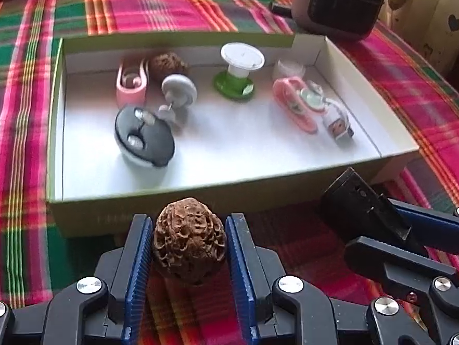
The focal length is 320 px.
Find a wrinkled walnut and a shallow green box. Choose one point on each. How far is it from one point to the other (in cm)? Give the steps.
Wrinkled walnut: at (189, 239), depth: about 10.0 cm
Shallow green box: at (229, 199), depth: about 15.9 cm
Difference across the image: about 2.1 cm
Depth difference = 15.9 - 10.0 = 5.9 cm
Straight-line distance = sqrt(difference across the image^2 + depth difference^2) = sqrt(2.1^2 + 5.9^2) = 6.3 cm
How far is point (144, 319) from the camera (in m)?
0.135
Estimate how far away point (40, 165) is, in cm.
18.5
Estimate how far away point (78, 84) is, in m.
0.236
